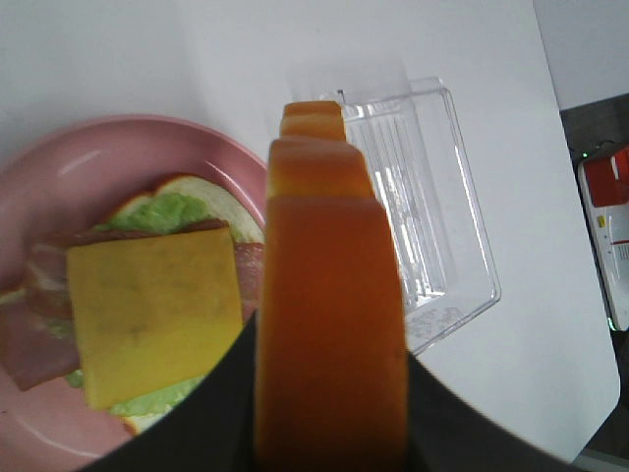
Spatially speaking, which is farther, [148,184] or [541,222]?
[541,222]

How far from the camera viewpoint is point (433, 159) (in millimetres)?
451

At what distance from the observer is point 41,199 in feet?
0.832

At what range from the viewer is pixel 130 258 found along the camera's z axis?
248 mm

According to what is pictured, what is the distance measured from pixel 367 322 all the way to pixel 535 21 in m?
0.641

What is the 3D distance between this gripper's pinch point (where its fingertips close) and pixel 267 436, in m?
0.055

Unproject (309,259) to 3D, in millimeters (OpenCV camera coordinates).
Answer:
(0, 6, 69)

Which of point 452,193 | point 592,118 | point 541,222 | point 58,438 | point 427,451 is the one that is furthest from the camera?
point 592,118

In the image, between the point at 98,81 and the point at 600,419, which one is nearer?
the point at 98,81

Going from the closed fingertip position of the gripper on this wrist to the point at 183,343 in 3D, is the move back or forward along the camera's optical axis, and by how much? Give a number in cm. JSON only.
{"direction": "forward", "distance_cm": 13.8}

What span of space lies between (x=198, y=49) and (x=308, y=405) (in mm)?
303

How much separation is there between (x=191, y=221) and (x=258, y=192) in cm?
5.5

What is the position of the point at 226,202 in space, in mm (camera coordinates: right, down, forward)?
(-53, -8, 299)

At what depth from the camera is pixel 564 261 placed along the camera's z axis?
579 millimetres

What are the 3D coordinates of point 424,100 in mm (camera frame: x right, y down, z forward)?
(100, -102, 437)

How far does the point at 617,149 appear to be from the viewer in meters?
1.556

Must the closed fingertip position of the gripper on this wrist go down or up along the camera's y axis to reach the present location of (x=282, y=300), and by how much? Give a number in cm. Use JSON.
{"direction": "up", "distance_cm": 2.0}

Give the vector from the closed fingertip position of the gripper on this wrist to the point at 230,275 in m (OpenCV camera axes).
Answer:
(-0.047, 0.004, 0.158)

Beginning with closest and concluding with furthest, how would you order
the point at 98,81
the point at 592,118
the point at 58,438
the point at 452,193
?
the point at 58,438, the point at 98,81, the point at 452,193, the point at 592,118

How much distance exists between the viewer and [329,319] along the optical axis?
66 millimetres

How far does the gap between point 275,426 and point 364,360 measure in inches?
0.58

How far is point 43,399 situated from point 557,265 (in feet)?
1.744

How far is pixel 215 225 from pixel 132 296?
0.205 feet

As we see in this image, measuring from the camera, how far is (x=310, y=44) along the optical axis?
0.382m

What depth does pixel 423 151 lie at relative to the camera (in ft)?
1.465

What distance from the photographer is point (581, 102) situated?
60.1cm

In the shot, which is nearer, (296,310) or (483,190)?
(296,310)
